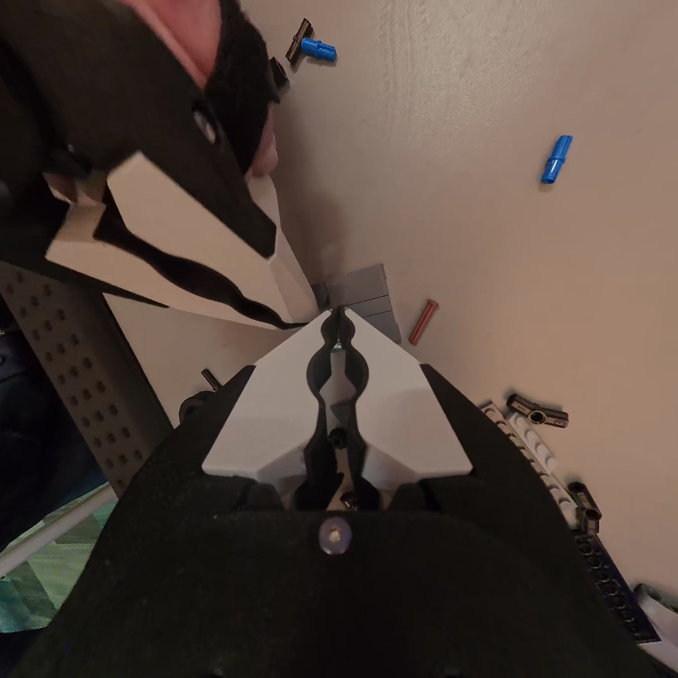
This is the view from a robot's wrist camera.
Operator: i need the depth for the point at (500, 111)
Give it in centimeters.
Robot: 11.4 centimeters.
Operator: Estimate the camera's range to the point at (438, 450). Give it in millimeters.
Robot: 68 millimeters.
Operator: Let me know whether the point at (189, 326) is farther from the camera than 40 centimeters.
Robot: No.
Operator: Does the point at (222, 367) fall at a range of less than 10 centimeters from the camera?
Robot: No.
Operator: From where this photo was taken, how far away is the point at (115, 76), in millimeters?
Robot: 49 millimeters.
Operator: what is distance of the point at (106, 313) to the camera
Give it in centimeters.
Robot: 23.1 centimeters.
